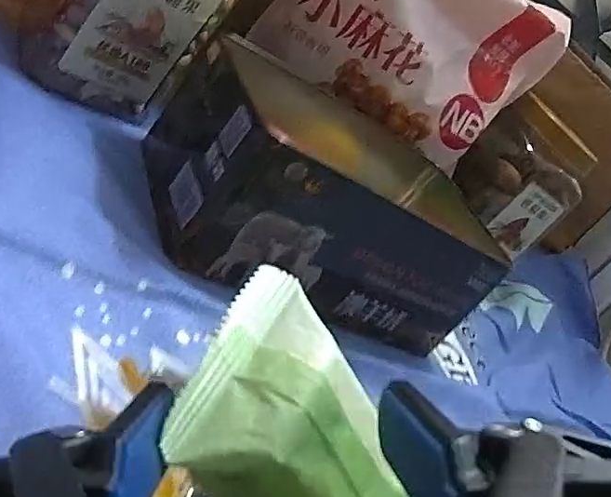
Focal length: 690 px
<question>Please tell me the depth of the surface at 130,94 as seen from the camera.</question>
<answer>40.3 cm.</answer>
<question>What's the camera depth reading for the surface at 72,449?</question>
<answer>10.0 cm.</answer>
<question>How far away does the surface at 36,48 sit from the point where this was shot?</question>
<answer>37.3 cm.</answer>
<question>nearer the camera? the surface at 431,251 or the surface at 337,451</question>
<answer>The surface at 337,451.</answer>
